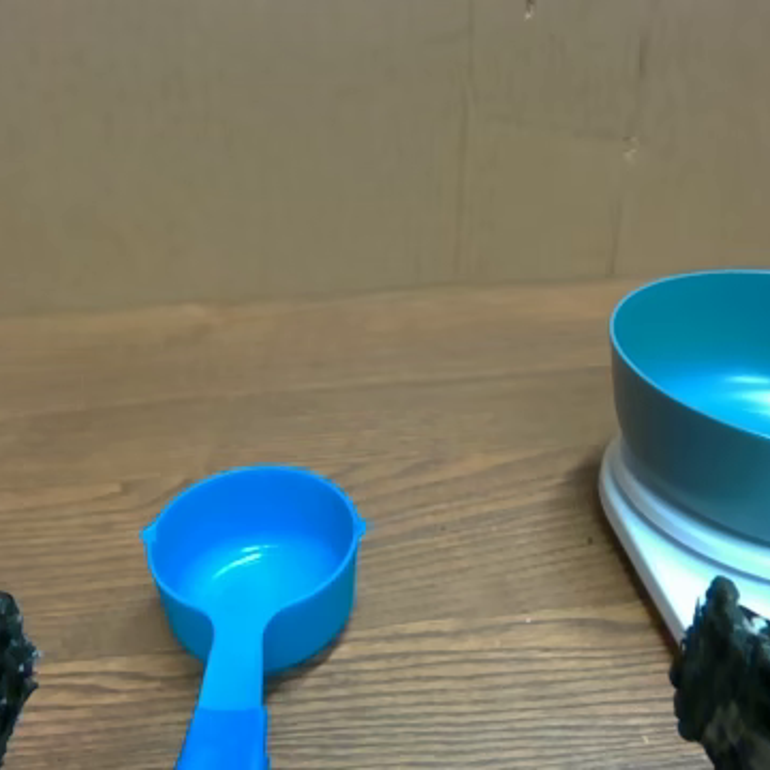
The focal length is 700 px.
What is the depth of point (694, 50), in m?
0.56
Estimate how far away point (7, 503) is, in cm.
38.1
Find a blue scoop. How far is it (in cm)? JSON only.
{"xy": [253, 535], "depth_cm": 33.1}
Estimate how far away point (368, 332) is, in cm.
55.5
